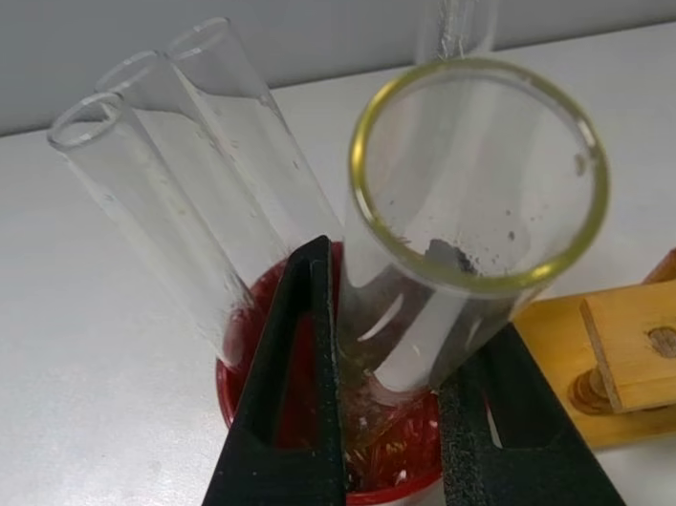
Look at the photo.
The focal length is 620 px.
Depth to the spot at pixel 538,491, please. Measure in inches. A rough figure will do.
3 in.
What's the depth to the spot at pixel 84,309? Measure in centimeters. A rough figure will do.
30 cm.
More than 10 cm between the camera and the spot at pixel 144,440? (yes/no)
Yes.
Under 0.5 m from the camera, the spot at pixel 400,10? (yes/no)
Yes.
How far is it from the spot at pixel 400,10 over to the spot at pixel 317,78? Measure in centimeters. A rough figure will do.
6 cm.
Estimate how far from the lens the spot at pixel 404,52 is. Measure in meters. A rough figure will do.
0.35 m.
